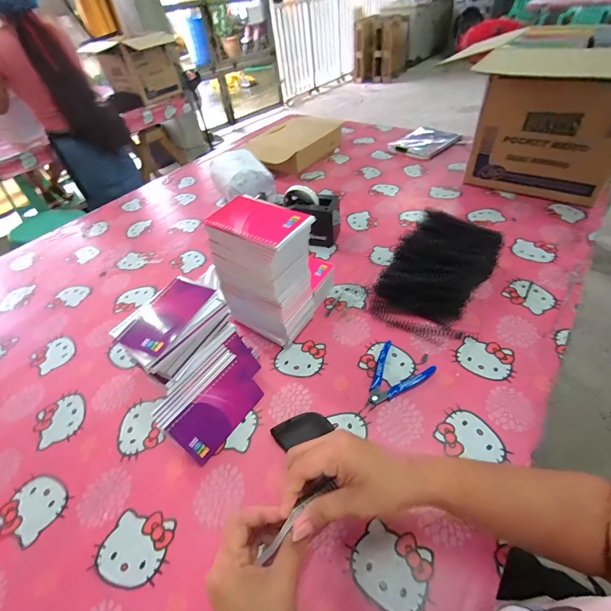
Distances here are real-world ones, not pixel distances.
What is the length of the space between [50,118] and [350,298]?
1616mm

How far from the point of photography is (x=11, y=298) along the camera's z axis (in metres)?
0.722

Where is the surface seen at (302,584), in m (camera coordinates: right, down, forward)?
(-0.003, 0.296, 0.345)

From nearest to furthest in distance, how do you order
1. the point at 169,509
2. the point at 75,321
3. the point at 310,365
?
the point at 169,509 → the point at 310,365 → the point at 75,321

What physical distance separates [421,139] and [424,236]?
69.6 centimetres

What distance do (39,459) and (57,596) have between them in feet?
0.603

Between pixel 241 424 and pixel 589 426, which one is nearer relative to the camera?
pixel 241 424

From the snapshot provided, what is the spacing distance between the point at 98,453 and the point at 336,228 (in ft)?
2.033

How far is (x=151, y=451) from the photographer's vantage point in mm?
461

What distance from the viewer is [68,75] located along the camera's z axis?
4.457 feet

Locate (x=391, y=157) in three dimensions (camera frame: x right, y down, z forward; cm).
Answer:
(28.5, -49.0, 107.6)

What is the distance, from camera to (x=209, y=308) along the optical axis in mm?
468

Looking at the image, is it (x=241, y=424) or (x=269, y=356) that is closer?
(x=241, y=424)

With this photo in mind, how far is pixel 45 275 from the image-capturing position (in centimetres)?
79.9

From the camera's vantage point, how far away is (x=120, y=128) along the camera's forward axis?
163.5 centimetres

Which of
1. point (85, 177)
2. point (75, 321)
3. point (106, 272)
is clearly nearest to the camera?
point (75, 321)

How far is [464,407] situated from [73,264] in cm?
92.5

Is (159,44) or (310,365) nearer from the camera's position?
(310,365)

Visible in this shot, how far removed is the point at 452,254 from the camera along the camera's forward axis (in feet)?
1.906

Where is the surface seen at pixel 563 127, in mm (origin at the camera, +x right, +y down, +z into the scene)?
(547, -376, 687)

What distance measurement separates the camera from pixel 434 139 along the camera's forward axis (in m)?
1.129

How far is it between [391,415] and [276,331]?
0.216 meters

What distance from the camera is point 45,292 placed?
2.450 ft
